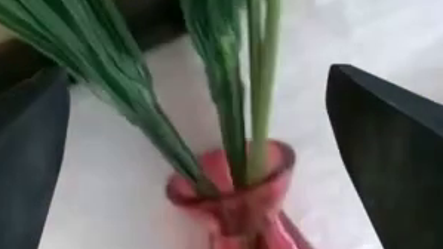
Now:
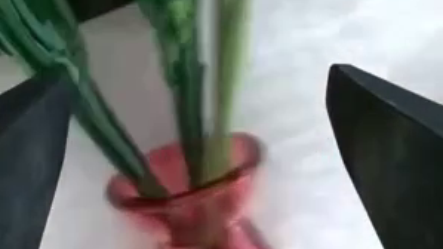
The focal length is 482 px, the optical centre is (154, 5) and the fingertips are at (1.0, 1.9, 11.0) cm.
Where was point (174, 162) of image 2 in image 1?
[221, 165]
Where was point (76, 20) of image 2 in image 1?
[139, 49]
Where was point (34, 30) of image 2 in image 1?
[116, 61]
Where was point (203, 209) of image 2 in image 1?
[247, 205]
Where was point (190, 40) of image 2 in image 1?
[233, 64]
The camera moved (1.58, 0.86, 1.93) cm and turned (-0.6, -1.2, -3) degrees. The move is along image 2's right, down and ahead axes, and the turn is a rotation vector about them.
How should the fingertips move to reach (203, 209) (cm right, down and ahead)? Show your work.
Same point in image 1: (247, 205)
Lens distortion: small
Corrected for the turn = (247, 205) rotated by (0.6, 1.2, 3) degrees = (247, 205)
Disparity in x = 247 - 203 = 44 px
Pixels from centre = 247 - 154 = 93 px
Depth = (focal length * move right - pixels from centre * move ahead) / disparity = (482 * 1.58 - 93 * 1.93) / 44 = (761.56 - 179.49) / 44 = 582.07 / 44 = 13.2 cm
Right of the camera = (x - centre x) * depth / focal length = (203 - 154) * 13.2 / 482 = 1.3 cm
Down from the camera = (y - centre y) * depth / focal length = (209 - 5) * 13.2 / 482 = 5.6 cm
From the fingertips = (right, down, depth) - fingertips = (1.3, 5.6, 13.2) - (1.0, 1.9, 11.0) = (0.3, 3.7, 2.2) cm
Would the fingertips close on that exact spot? no
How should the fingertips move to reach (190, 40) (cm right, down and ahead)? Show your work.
Same point in image 1: (233, 64)
Lens distortion: small
Corrected for the turn = (233, 64) rotated by (0.6, 1.2, 3) degrees = (240, 63)
Disparity in x = 240 - 190 = 50 px
Pixels from centre = 240 - 154 = 86 px
Depth = (focal length * move right - pixels from centre * move ahead) / disparity = (482 * 1.58 - 86 * 1.93) / 50 = (761.56 - 165.98) / 50 = 595.58 / 50 = 11.9 cm
Right of the camera = (x - centre x) * depth / focal length = (190 - 154) * 11.9 / 482 = 0.9 cm
Down from the camera = (y - centre y) * depth / focal length = (40 - 5) * 11.9 / 482 = 0.9 cm
From the fingertips = (right, down, depth) - fingertips = (0.9, 0.9, 11.9) - (1.0, 1.9, 11.0) = (-0.1, -1.0, 0.9) cm
Would the fingertips close on that exact spot? maybe
